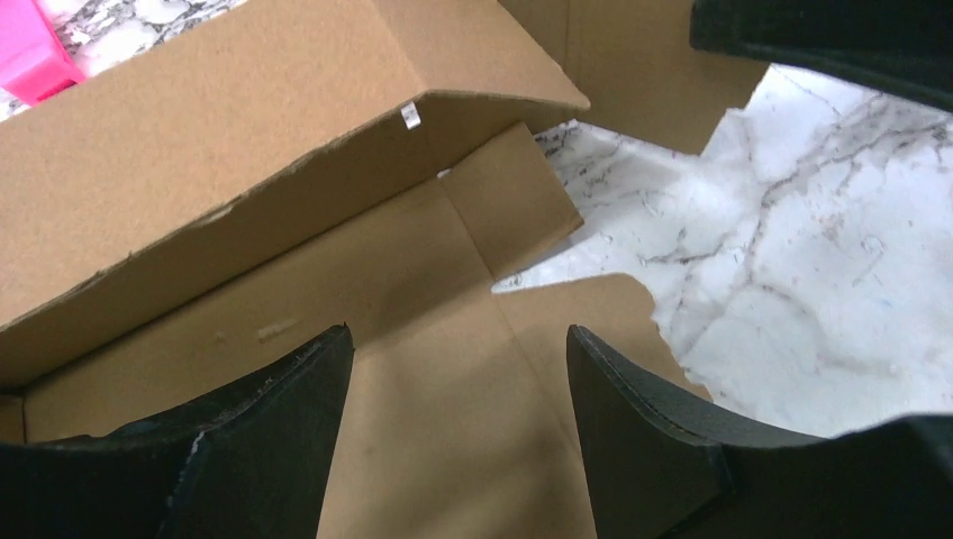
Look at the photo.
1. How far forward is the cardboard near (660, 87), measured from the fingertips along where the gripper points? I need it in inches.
2.2 in
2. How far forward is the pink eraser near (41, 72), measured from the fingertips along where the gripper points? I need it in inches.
4.2 in
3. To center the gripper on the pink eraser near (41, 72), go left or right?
left
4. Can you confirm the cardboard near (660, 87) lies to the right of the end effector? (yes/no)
yes
